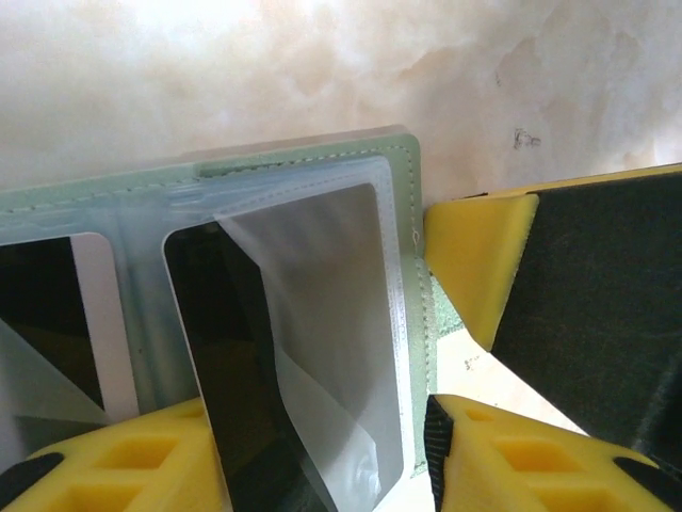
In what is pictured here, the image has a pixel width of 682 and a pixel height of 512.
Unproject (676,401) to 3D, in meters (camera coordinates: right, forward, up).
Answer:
(0.060, 0.073, -0.025)

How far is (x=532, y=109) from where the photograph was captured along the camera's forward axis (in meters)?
0.138

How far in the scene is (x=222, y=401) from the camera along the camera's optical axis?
0.251 ft

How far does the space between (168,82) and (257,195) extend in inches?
1.06

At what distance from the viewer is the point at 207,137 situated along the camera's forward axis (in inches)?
3.27

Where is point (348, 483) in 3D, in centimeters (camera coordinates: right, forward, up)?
(0.4, 11.5, -6.2)

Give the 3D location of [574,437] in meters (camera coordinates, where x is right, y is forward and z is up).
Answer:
(0.040, 0.069, -0.030)

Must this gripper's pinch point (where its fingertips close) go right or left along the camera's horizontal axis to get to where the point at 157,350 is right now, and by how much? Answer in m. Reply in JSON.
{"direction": "left", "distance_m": 0.037}

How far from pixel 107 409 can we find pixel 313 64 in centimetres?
8.3

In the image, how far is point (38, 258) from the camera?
71 mm

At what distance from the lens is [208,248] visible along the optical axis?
0.071 meters

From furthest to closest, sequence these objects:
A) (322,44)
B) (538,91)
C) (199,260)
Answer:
(538,91) > (322,44) > (199,260)

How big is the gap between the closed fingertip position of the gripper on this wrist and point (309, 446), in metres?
0.017

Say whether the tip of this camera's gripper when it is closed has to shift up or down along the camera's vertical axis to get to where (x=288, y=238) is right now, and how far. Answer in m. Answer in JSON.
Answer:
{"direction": "up", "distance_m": 0.039}

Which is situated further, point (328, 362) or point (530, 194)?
point (328, 362)

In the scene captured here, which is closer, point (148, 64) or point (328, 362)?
point (148, 64)

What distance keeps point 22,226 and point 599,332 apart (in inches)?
4.05

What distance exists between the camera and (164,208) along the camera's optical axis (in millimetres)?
80

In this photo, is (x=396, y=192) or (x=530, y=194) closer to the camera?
(x=530, y=194)

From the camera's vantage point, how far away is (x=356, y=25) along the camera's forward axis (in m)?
0.096

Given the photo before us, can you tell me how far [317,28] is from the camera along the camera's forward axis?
0.091 m

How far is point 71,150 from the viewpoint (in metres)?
0.071

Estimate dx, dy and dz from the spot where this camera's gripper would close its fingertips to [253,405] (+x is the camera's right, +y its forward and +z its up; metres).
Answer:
(-0.016, -0.013, 0.006)

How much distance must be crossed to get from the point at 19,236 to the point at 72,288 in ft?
0.039

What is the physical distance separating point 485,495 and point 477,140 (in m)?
0.098

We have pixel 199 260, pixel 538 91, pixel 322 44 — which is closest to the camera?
pixel 199 260

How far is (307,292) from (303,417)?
31 mm
